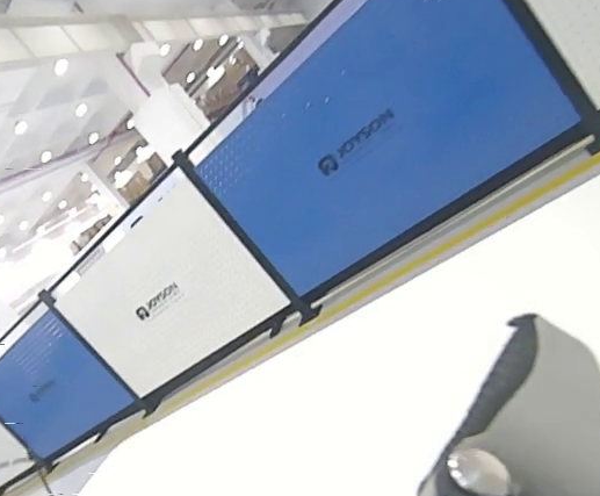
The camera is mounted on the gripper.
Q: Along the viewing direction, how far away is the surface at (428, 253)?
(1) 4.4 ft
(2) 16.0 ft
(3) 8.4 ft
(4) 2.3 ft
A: (3)
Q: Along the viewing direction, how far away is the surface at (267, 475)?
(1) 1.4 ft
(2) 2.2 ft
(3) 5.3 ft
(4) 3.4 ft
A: (1)
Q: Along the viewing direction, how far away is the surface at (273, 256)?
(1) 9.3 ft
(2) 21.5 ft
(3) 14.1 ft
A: (1)
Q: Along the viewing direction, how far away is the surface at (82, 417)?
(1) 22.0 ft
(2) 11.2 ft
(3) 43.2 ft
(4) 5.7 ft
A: (2)
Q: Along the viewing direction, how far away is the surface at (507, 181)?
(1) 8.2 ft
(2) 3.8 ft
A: (1)
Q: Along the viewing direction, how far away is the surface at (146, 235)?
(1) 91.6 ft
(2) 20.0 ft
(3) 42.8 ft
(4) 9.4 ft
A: (4)
